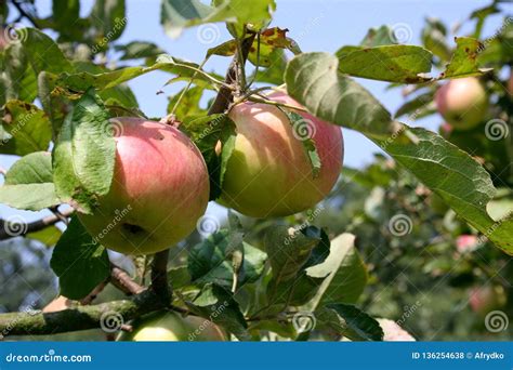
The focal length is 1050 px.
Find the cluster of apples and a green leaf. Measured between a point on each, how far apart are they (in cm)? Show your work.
Cluster of apples: at (184, 176), depth ≈ 55.8 cm
Green leaf: at (128, 75), depth ≈ 57.3 cm
Offset across the image ≈ 6.4 cm
Depth offset = 57.3 − 55.8 = 1.5 cm
Total distance = √(offset across the image² + depth offset²) = √(6.4² + 1.5²) = 6.6 cm
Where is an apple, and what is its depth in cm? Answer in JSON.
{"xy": [149, 189], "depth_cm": 55.0}
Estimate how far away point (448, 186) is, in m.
0.566
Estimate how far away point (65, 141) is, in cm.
53.2
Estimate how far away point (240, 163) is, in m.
0.598
